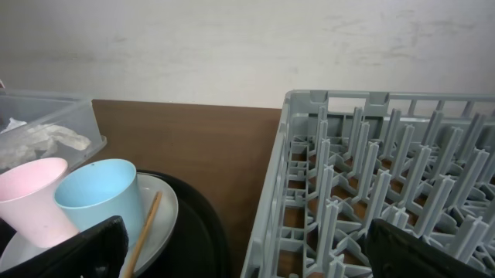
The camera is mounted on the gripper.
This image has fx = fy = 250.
(1) Am I closer to the plate at (19,251) or to the small pink cup at (32,213)?
Solution: the small pink cup
(2) So how far away from us is the light-blue cup at (97,192) in this picture?
Solution: 11.0 inches
(3) what's the side-to-side gap from the fingers to the light-blue cup at (97,192)
Solution: 6.6 inches left
